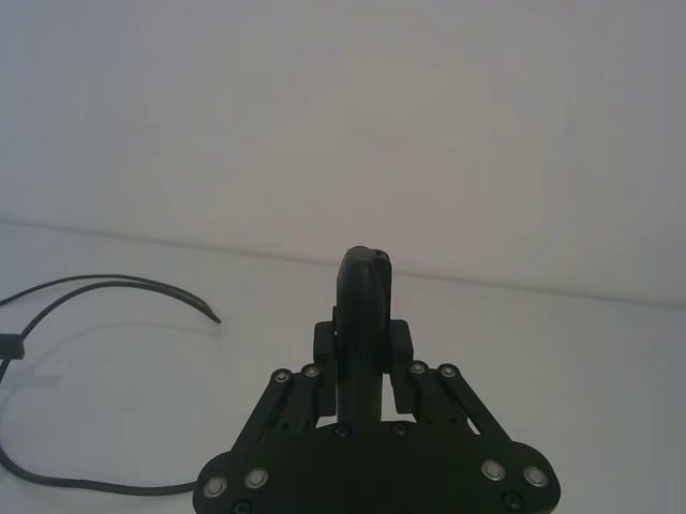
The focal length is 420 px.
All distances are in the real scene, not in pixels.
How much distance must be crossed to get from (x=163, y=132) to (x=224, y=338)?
0.319 meters

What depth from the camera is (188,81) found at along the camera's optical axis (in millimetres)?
541

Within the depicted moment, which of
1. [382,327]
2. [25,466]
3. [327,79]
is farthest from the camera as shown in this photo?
[327,79]

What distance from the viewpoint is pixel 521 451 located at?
0.349ft

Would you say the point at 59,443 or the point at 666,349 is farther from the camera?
the point at 666,349

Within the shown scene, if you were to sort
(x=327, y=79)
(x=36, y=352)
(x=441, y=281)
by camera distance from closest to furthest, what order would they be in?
(x=36, y=352)
(x=327, y=79)
(x=441, y=281)

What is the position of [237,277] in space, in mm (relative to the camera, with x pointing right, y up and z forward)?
(-141, -27, 553)

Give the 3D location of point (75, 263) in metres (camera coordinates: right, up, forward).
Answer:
(-0.367, -0.010, 0.569)

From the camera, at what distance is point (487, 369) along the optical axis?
42.6cm

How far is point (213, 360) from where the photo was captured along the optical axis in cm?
42.4

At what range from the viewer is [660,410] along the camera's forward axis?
392 millimetres

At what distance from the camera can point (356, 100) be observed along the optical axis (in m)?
0.504

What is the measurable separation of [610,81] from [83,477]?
0.604 meters

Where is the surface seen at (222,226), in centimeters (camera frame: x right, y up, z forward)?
(-18.6, 4.6, 63.9)

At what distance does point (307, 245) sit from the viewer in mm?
618

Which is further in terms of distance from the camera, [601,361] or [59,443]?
[601,361]

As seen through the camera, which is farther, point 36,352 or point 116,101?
point 116,101

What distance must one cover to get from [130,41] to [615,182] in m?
0.619

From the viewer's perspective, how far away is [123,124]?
59.2 centimetres

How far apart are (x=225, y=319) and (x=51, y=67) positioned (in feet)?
1.434

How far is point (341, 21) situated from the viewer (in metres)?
0.465

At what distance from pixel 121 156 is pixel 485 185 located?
516mm

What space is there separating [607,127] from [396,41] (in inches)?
9.84
